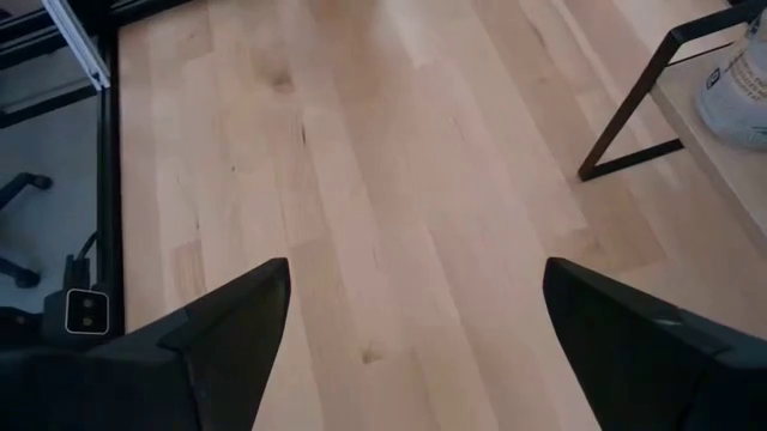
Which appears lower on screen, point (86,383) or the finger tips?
point (86,383)
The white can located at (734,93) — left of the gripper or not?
no
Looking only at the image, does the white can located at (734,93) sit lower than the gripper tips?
no
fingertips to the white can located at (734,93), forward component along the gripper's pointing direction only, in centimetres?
11.1 cm
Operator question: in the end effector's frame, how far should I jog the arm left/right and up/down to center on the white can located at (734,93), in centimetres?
right 16.8 cm; up 4.4 cm
